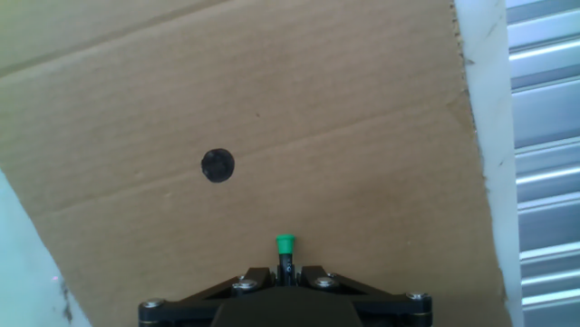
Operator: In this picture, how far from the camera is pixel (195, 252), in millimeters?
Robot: The camera is 276 millimeters from pixel (195, 252).
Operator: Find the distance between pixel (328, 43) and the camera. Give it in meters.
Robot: Maybe 0.230 meters.
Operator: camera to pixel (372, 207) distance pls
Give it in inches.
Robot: Roughly 10.4 inches.
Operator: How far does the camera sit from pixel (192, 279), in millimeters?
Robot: It's 283 millimeters away.
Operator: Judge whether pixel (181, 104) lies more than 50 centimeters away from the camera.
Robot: No.
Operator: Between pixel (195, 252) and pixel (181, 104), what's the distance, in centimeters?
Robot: Estimated: 10.1 centimeters.
